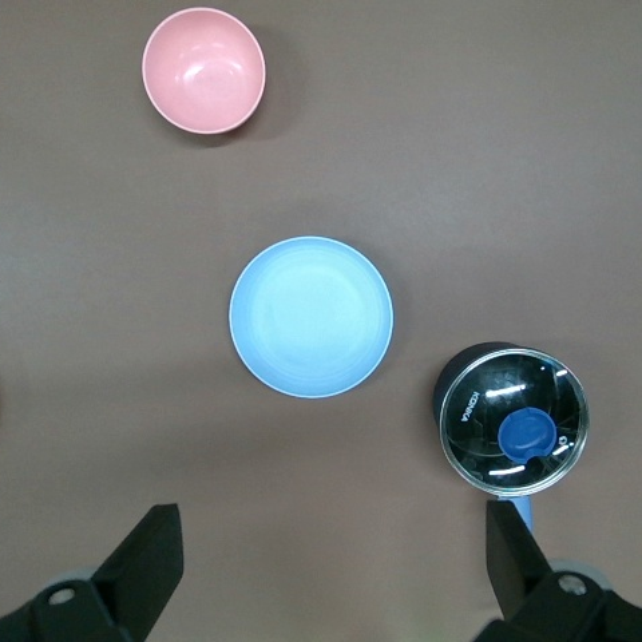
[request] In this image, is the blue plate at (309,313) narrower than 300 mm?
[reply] yes
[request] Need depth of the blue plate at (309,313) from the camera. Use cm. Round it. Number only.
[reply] 64
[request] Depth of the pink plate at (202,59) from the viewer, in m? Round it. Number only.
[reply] 0.60
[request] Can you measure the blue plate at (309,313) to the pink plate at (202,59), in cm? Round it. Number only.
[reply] 32
